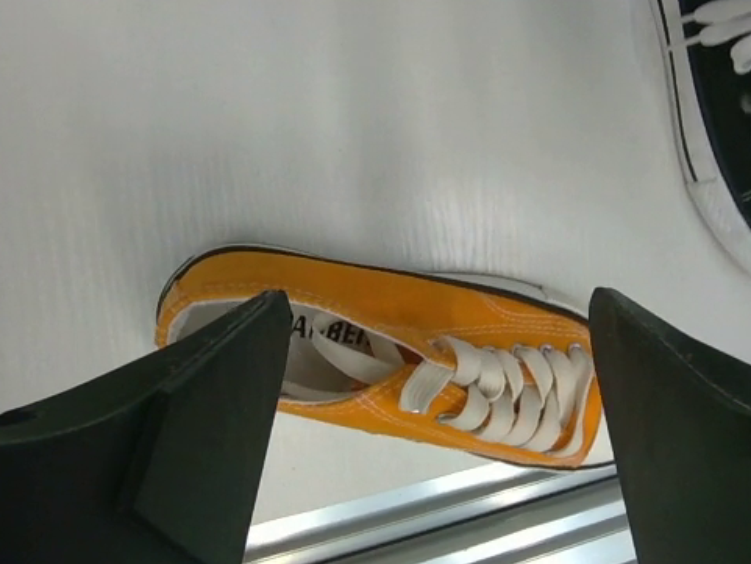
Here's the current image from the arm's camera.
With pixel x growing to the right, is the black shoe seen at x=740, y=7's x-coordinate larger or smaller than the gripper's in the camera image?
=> larger
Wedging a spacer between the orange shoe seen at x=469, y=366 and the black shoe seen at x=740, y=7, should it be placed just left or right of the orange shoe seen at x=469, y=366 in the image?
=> right
